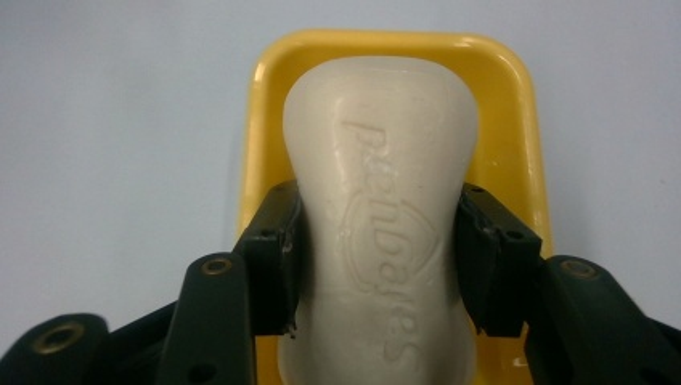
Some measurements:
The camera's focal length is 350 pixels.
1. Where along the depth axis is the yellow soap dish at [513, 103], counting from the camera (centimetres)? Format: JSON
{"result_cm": 11.4}
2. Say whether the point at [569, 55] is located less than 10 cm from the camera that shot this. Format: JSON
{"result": false}
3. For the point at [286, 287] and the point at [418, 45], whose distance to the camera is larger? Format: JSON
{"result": "point at [418, 45]"}
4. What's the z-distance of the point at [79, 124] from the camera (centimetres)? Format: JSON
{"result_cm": 14.6}
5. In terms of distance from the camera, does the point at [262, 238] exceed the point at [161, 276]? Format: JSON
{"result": false}
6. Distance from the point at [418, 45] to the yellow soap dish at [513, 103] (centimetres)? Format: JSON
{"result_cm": 3.6}
